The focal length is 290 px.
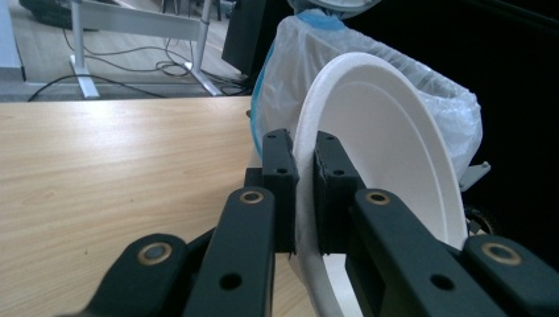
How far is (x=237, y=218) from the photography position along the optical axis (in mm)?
68

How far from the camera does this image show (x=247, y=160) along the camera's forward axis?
19.40 inches

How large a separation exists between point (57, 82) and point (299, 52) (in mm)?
1746

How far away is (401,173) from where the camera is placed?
204 mm

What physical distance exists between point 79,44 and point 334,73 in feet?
6.405

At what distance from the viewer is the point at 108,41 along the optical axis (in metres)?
2.099

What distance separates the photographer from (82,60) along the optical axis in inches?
64.54

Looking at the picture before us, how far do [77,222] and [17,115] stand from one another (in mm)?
216

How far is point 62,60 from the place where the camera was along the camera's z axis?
170.5 centimetres

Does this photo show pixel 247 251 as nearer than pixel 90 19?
Yes

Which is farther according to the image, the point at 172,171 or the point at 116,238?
the point at 172,171

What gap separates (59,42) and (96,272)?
220.4 cm

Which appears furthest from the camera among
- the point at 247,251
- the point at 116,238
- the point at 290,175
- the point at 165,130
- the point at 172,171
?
the point at 165,130

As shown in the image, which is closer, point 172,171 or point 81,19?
point 172,171

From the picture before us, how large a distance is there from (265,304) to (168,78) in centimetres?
212.1

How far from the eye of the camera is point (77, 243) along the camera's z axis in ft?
0.932

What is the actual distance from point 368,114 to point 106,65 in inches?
81.56

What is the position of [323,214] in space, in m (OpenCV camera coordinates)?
(0.014, 0.017, 0.085)

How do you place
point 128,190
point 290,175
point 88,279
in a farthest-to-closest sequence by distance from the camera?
point 128,190
point 88,279
point 290,175

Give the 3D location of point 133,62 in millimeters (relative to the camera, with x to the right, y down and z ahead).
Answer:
(-998, -658, 1963)

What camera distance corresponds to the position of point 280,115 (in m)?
0.308

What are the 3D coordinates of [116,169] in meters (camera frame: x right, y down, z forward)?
(-0.214, 0.016, 0.377)

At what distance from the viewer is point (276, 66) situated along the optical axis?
0.303m
